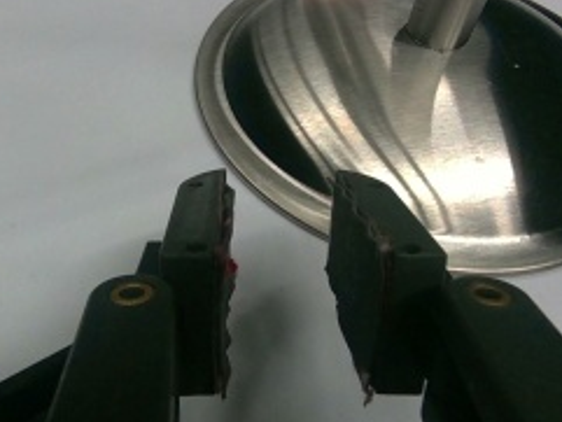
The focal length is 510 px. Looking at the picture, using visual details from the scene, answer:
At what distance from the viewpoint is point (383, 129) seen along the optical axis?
0.15 m

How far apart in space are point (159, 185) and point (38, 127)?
4.3cm

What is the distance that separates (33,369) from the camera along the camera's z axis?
2.43 inches

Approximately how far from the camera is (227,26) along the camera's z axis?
17.2 cm

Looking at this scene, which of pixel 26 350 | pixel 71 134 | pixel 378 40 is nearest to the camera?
pixel 26 350

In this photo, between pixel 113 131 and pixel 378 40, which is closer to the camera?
pixel 113 131

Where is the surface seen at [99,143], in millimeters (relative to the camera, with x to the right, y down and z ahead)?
(-52, -19, 140)

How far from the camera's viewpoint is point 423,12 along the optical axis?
0.489ft

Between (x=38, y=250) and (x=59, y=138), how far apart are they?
0.04m

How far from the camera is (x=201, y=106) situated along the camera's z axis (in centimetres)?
15.0

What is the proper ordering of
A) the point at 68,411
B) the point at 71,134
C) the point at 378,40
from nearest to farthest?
the point at 68,411, the point at 71,134, the point at 378,40

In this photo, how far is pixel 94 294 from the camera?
6.5cm

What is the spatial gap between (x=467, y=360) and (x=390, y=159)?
0.09 meters

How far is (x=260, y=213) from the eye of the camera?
132mm

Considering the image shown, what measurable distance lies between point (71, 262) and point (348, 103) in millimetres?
90

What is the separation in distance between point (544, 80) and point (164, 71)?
0.12 m

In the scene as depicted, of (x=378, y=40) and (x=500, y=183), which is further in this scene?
(x=378, y=40)

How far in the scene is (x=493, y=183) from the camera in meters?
0.14

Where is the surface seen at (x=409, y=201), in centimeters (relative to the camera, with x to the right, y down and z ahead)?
(3.3, -0.3, 13.6)

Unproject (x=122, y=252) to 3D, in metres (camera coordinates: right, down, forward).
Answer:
(-0.039, 0.010, 0.121)

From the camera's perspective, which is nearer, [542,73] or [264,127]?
[264,127]

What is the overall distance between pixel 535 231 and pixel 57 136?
0.13m

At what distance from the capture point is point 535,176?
14.6 centimetres
